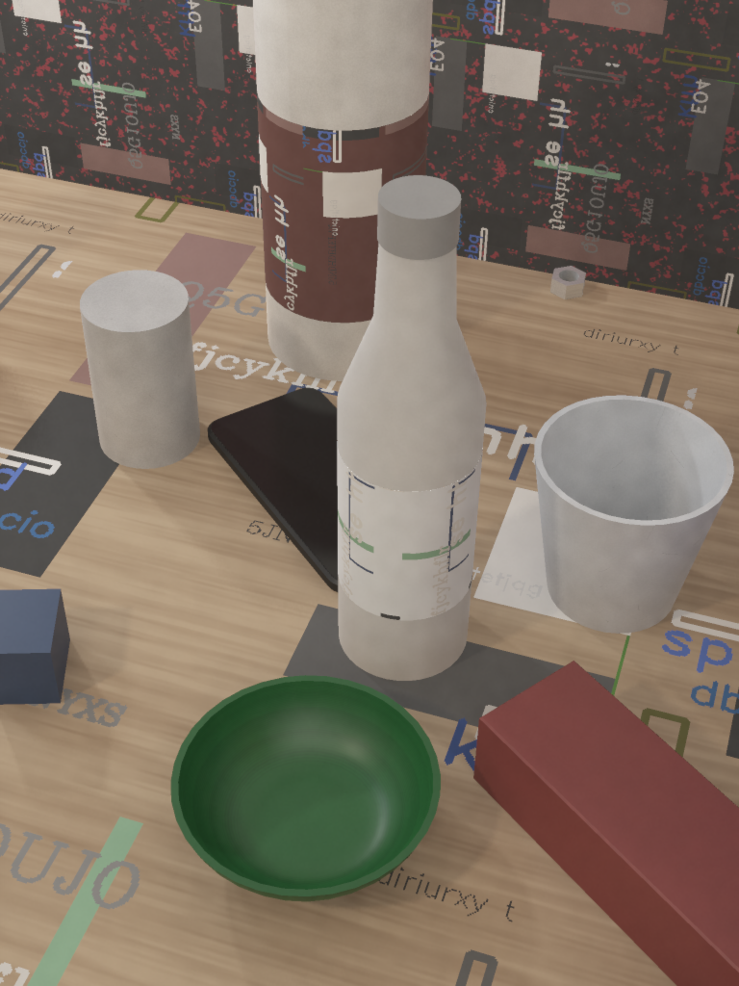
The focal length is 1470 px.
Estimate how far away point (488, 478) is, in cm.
76.4
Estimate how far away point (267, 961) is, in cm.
55.8
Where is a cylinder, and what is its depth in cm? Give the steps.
Location: (141, 368)
Edges: (131, 270), (150, 467)
Size in the image = sqrt((150 - 131)**2 + (467 - 270)**2) = 198 px
Actual size ~ 10.2 cm
Depth = focal length * actual size / size in the image = 1470 * 10.2 / 198 = 75.7 cm
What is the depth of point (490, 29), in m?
0.99
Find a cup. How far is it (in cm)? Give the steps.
Location: (625, 480)
Edges: (561, 611), (661, 401)
Size in the image = sqrt((661 - 561)**2 + (611 - 401)**2) = 233 px
Actual size ~ 10.8 cm
Depth = focal length * actual size / size in the image = 1470 * 10.8 / 233 = 68.1 cm
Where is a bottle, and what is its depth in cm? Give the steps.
Location: (410, 449)
Edges: (338, 428), (483, 428)
Size in the image = 483 - 338 = 145 px
Actual size ~ 5.8 cm
Depth = focal length * actual size / size in the image = 1470 * 5.8 / 145 = 58.8 cm
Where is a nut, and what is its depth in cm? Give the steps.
Location: (568, 282)
Edges: (551, 280), (583, 284)
Size in the image = sqrt((583 - 551)**2 + (284 - 280)**2) = 32 px
Actual size ~ 1.9 cm
Depth = focal length * actual size / size in the image = 1470 * 1.9 / 32 = 87.3 cm
